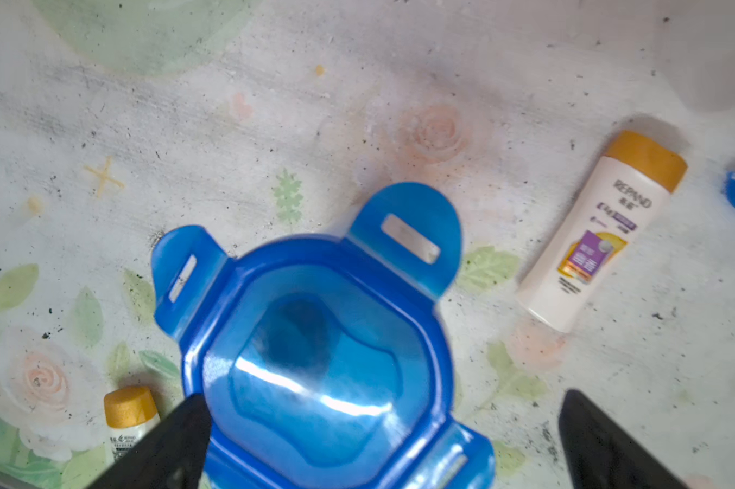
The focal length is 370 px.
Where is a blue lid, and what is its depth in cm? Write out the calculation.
Position in the image: (306, 329)
Opposite edges: (183, 379), (445, 341)
Apparent size = sqrt((445 - 183)^2 + (379 - 341)^2) = 265 px
Actual size ≈ 8.3 cm
Depth = focal length * actual size / apparent size = 370 * 8.3 / 265 = 11.6 cm
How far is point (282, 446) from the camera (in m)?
0.119
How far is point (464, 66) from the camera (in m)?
0.235
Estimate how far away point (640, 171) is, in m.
0.213
